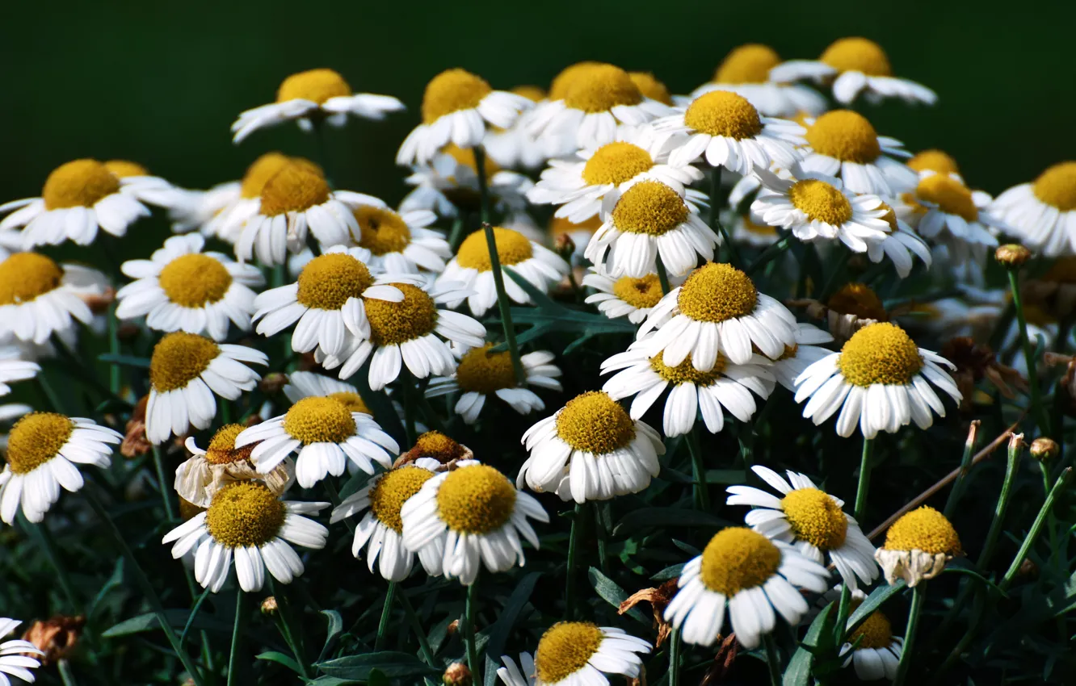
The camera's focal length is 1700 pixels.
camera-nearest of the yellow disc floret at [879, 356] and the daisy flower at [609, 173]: The yellow disc floret.
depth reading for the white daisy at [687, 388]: 0.375 metres.
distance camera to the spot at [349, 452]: 0.367 metres.
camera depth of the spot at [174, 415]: 0.402 metres.
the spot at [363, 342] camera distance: 0.397 metres.
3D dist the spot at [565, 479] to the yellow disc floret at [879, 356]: 0.073 metres.
